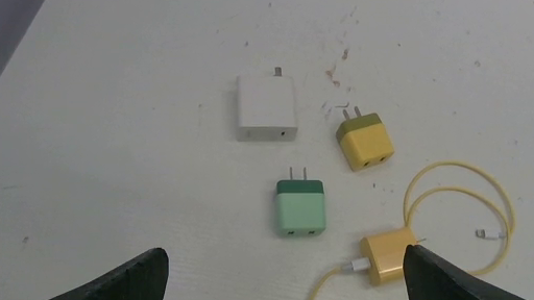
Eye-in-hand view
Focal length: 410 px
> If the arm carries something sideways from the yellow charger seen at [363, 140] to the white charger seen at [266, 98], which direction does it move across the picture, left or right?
left
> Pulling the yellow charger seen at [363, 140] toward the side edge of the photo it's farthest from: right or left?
left
